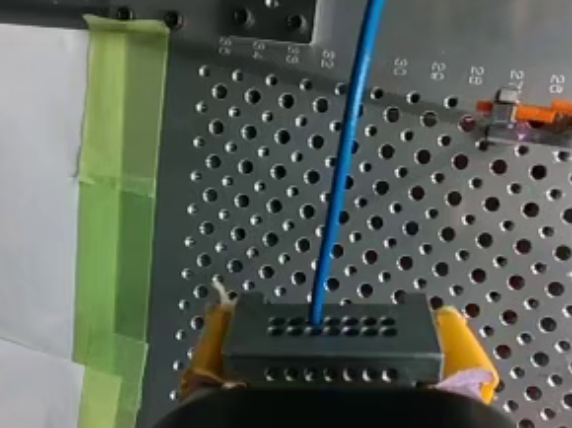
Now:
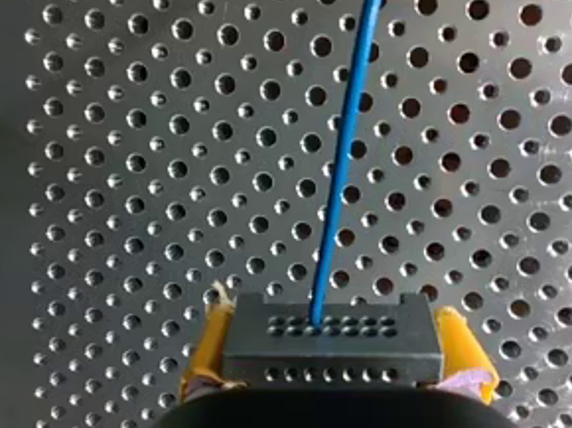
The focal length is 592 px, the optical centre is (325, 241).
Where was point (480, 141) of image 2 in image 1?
[524, 336]
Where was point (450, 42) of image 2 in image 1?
[502, 267]
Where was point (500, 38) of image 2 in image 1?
[539, 266]
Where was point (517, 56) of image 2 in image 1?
[553, 280]
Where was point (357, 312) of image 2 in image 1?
on the gripper
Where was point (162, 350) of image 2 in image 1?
out of view
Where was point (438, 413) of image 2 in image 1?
on the gripper
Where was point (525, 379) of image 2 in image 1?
out of view
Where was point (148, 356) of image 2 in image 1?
out of view
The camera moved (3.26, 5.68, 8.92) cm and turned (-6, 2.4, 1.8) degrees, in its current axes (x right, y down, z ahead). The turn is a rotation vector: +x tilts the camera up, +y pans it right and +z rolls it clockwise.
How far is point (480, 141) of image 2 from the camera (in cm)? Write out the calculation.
Match in image 1: (524, 336)
Lens distortion: small
Corrected for the turn = (524, 336) rotated by (6, -2.4, -1.8) degrees = (497, 267)
Disparity in y = 267 − 141 = 126 px
Pixels from centre = 267 − 241 = 26 px
Depth = (focal length × move down − pixels from centre × move ahead) ÷ disparity = (592 × 5.68 − 26 × 8.92) ÷ 126 = (3362.56 − 231.92) ÷ 126 = 3130.64 ÷ 126 = 24.8 cm
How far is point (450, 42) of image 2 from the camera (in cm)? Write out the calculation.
Match in image 1: (502, 267)
Lens distortion: small
Corrected for the turn = (502, 267) rotated by (6, -2.4, -1.8) degrees = (475, 200)
Disparity in y = 200 − 42 = 158 px
Pixels from centre = 200 − 241 = -41 px
Depth = (focal length × move down − pixels from centre × move ahead) ÷ disparity = (592 × 5.68 − (-41) × 8.92) ÷ 158 = (3362.56 − (-365.72)) ÷ 158 = 3728.28 ÷ 158 = 23.6 cm
